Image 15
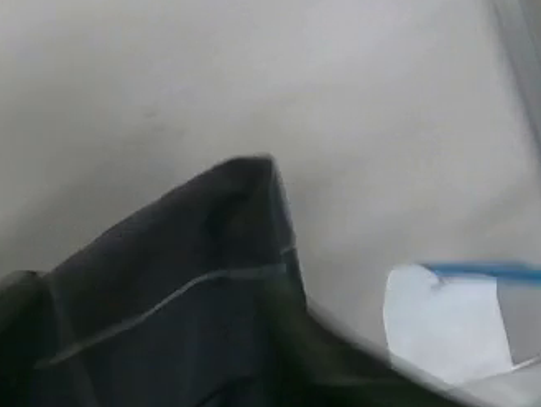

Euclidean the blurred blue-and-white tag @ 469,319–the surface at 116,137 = 12.3 in
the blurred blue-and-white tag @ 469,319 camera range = 20.3 in
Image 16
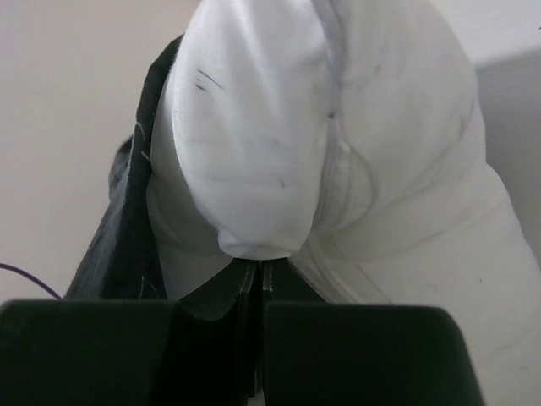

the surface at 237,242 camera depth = 4.6 in
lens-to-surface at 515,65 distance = 8.5 in
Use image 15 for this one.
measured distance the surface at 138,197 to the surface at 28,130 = 2.9 in
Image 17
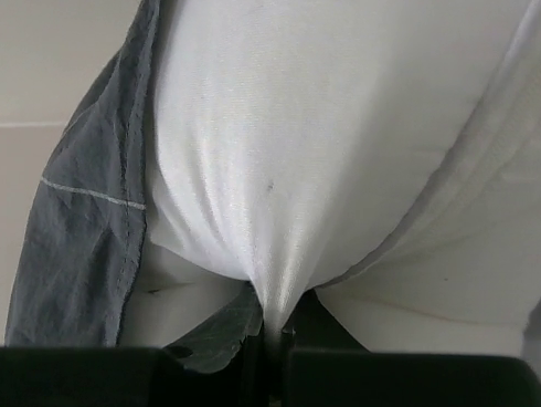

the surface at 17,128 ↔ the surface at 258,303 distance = 36.9 in
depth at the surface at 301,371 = 1.2 in
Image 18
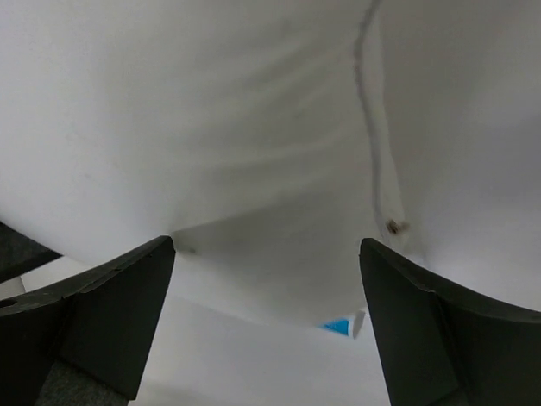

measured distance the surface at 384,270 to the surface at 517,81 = 6.7 in
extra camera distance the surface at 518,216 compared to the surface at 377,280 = 3.7 in
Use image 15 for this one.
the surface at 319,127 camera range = 17.3 in
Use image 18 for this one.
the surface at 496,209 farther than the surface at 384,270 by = 4.2 in
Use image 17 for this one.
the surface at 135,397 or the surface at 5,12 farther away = the surface at 5,12
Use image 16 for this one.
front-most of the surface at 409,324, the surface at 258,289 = the surface at 409,324
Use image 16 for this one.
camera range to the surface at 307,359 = 1.2 in
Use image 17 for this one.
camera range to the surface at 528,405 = 1.1 in
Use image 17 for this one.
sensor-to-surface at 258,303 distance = 4.1 in
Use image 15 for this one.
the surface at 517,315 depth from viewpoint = 21.5 in
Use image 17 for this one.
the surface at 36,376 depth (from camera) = 1.3 in
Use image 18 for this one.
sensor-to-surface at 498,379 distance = 2.2 in
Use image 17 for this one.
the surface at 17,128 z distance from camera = 34.6 in
